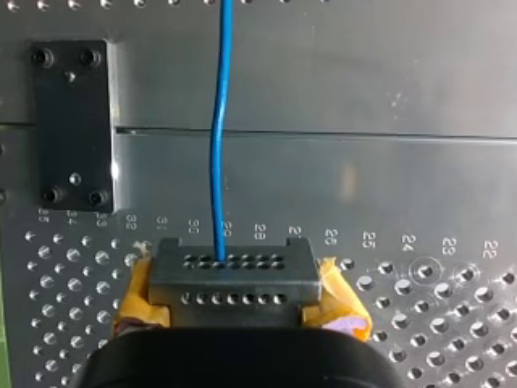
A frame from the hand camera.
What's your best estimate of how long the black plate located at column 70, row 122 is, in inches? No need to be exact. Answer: About 4 inches
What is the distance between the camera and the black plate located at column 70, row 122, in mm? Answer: About 289 millimeters
